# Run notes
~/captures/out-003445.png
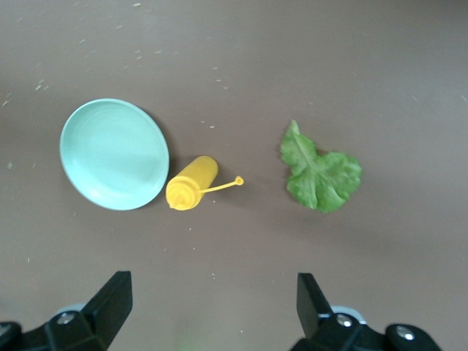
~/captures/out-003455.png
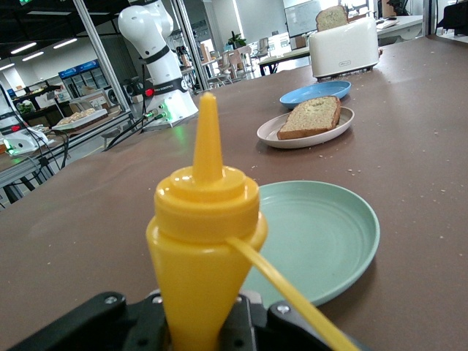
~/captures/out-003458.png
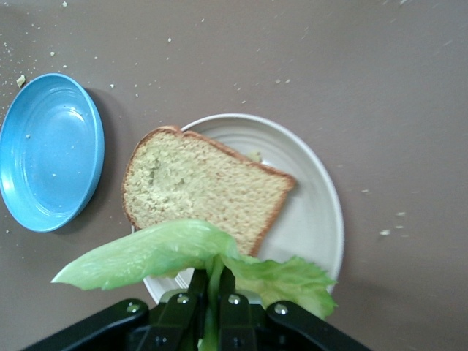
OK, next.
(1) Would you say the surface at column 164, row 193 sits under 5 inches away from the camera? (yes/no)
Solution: No
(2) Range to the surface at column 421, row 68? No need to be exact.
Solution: 8 inches
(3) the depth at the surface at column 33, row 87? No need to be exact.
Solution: 15 inches
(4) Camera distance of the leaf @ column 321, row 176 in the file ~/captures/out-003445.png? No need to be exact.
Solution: 19 inches
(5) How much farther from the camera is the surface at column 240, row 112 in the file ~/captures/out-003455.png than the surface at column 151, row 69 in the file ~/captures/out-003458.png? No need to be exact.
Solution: 24 inches
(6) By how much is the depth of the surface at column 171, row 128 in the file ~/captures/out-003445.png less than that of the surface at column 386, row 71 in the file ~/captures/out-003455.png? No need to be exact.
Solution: 16 inches
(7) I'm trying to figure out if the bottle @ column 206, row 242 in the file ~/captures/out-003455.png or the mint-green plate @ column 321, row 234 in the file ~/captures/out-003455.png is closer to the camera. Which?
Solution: The bottle
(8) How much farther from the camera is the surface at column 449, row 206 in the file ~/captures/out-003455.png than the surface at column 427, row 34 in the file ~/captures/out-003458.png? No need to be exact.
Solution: 3 inches
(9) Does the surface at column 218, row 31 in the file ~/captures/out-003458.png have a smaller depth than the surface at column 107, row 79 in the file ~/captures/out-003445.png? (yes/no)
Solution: Yes
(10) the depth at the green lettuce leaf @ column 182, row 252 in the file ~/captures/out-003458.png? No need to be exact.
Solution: 6 inches
